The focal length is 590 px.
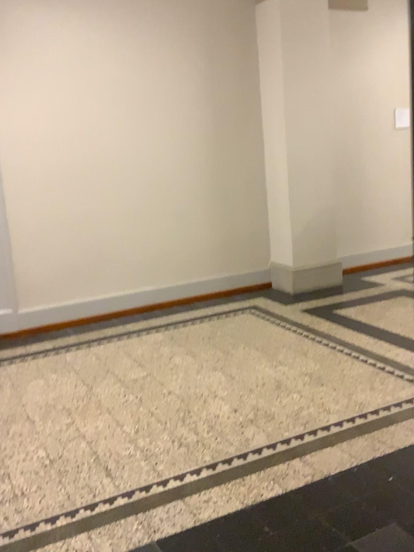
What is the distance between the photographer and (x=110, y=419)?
3.30m

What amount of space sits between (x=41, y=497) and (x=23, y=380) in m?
1.47

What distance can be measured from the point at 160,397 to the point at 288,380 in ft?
2.57

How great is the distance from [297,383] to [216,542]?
152 centimetres

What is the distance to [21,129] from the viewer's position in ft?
16.1

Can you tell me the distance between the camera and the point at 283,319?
16.0 ft

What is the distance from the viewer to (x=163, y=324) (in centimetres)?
500

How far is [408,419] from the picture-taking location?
3.07 meters

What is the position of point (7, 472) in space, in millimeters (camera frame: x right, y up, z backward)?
(-927, -911, -2836)

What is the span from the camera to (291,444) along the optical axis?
289cm

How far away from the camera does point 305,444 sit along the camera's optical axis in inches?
114

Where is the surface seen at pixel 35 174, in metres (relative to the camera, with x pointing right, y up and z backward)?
(-1.44, 0.85, -4.96)

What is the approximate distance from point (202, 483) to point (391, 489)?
2.58ft

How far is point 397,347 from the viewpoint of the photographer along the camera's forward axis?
4.11 metres

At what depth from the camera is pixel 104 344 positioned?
4608 millimetres

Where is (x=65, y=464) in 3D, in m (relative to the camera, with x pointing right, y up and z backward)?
(-0.66, -0.88, -2.87)
